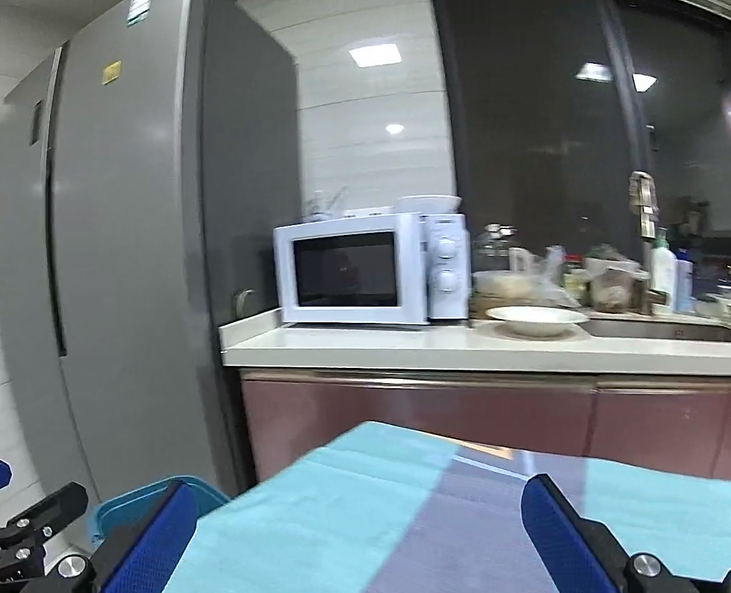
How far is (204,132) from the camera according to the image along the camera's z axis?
84.6 cm

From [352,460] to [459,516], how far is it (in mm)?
168

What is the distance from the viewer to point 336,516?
1.141 ft

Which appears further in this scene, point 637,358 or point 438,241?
point 438,241

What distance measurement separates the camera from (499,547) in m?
0.282

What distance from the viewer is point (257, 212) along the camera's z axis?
1.092 metres

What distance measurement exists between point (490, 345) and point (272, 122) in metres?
0.966

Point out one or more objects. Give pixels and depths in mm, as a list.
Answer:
- cloth (355,528): 328 mm

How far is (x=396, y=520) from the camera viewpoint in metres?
0.336

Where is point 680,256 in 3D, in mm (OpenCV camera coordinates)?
(1057, -195, 1050)

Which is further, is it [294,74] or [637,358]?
[294,74]

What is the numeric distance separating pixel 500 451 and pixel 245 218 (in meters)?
0.855

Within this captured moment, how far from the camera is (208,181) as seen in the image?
867 millimetres

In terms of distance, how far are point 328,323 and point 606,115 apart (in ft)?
4.207

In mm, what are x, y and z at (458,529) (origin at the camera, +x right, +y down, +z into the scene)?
(88, 210, 315)

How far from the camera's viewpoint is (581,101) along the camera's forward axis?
122.7 cm

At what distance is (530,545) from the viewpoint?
10.97 inches

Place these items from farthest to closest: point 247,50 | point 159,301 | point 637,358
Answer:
point 247,50 > point 159,301 > point 637,358
